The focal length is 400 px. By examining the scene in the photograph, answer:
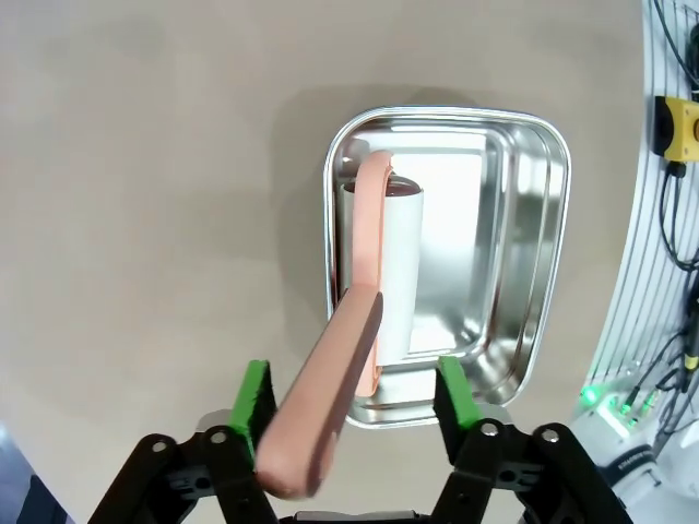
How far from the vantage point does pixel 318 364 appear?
0.453ft

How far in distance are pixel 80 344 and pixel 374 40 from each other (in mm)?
289

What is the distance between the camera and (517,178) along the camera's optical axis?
0.22 meters

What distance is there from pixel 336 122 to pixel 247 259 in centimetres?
9.8

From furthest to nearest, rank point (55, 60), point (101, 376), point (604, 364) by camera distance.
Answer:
point (604, 364) > point (101, 376) > point (55, 60)

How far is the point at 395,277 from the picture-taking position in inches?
7.97

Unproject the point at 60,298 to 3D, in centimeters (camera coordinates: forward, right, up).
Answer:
(23.2, -20.7, -2.2)

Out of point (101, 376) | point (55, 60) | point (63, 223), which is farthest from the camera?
point (101, 376)

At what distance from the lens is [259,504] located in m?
0.07

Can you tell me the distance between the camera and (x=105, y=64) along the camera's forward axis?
0.587ft

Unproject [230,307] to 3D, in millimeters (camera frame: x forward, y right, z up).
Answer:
(250, -77, -26)

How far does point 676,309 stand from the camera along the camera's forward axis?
50.6cm

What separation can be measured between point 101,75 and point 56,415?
289 millimetres

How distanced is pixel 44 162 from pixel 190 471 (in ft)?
0.73

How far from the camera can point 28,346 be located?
0.798 ft

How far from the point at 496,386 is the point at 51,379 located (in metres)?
0.35

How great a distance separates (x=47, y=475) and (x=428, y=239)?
46.6 centimetres

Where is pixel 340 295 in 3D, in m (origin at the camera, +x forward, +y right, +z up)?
(0.202, -0.004, -0.014)

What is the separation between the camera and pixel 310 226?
0.772ft

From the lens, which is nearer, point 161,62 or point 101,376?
point 161,62

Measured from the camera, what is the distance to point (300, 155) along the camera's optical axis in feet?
0.71

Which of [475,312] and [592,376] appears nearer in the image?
[475,312]

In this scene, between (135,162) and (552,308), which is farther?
(552,308)
